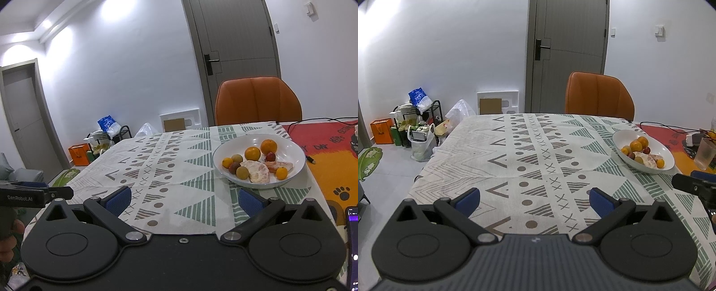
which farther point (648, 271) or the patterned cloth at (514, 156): the patterned cloth at (514, 156)
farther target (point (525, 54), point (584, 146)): point (525, 54)
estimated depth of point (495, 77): 162.1 centimeters
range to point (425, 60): 136.9 centimeters
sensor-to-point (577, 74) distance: 83.3 centimeters
